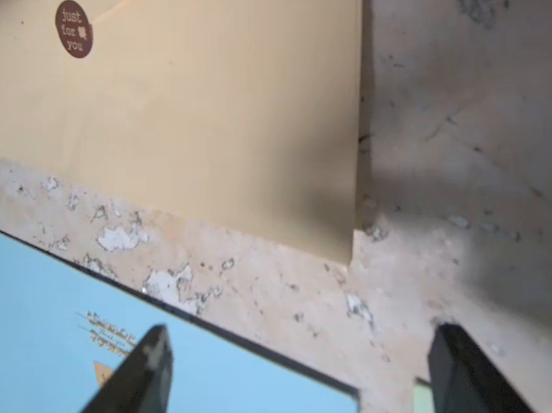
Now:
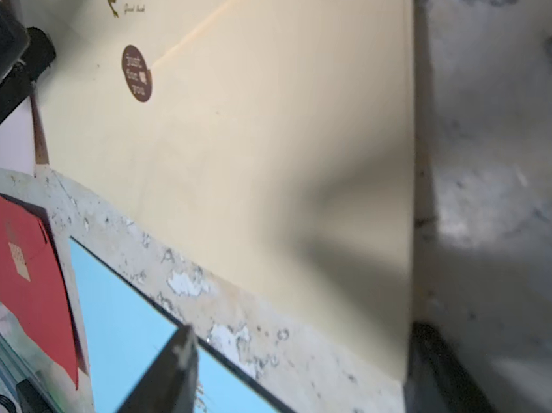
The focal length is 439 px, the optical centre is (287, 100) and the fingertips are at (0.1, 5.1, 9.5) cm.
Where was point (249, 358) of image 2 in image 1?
[190, 296]
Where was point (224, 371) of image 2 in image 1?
[167, 316]
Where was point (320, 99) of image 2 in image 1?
[279, 43]
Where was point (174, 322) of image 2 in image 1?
[106, 281]
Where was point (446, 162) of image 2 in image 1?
[382, 87]
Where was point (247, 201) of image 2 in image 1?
[199, 144]
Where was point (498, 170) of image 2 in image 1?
[421, 90]
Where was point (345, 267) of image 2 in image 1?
[298, 187]
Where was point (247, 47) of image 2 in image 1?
[209, 0]
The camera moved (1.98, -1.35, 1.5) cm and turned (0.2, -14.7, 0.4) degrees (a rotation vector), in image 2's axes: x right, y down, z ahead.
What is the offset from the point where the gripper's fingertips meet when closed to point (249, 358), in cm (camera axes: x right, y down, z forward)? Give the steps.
Same point in image 1: (190, 296)
Lens distortion: small
Corrected for the turn = (190, 296) rotated by (-0.2, 14.7, -0.4) degrees = (305, 294)
Disparity in y = 294 - 358 = -64 px
Pixels from centre = 294 - 100 = 194 px
Depth = (focal length * move down - pixels from centre * move ahead) / disparity = (439 * (-1.35) - 194 * 1.5) / (-64) = (-592.65 - 291) / (-64) = -883.65 / (-64) = 13.8 cm
Right of the camera ≈ -1.2 cm
Down from the camera ≈ 7.6 cm
From the fingertips = (right, down, depth) - fingertips = (-1.2, 7.6, 13.8) - (0.1, 5.1, 9.5) = (-1.3, 2.5, 4.3) cm
Would closing now pinch that exact spot? no
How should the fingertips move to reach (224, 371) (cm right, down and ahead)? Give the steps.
Same point in image 1: (167, 316)
Lens distortion: small
Corrected for the turn = (167, 316) rotated by (-0.2, 14.7, -0.4) degrees = (284, 311)
Disparity in x = 284 - 224 = 60 px
Pixels from centre = 284 - 287 = -3 px
Depth = (focal length * move right - pixels from centre * move ahead) / disparity = (439 * 1.98 - (-3) * 1.5) / 60 = (869.22 - (-4.5)) / 60 = 873.72 / 60 = 14.6 cm
Right of the camera ≈ -2.1 cm
Down from the camera ≈ 8.5 cm
From the fingertips = (right, down, depth) - fingertips = (-2.1, 8.5, 14.6) - (0.1, 5.1, 9.5) = (-2.2, 3.4, 5.1) cm
Would closing now pinch that exact spot? no
